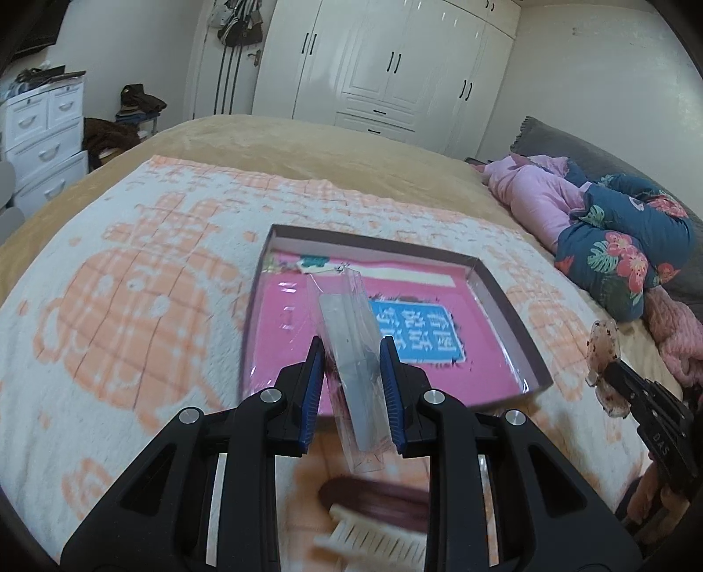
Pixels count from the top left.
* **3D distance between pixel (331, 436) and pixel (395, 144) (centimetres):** 154.6
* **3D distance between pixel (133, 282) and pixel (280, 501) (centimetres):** 25.7
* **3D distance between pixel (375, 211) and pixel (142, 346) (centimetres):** 42.6
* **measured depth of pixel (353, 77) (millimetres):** 1984
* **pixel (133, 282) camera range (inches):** 8.9
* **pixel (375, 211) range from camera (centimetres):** 49.0
